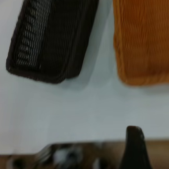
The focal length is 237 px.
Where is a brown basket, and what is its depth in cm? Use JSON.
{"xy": [166, 29], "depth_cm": 50.3}
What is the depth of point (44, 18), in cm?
66.8
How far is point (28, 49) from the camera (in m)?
0.633
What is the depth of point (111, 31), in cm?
57.9
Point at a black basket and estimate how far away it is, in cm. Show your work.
Pixel: (53, 32)
Endpoints: (18, 19), (89, 37)
Apparent size = sqrt((89 - 18)^2 + (37 - 19)^2) = 73 px
Physical size ≈ 19.2 cm
Depth = focal length * physical size / apparent size = 237 * 19.2 / 73 = 62.3 cm
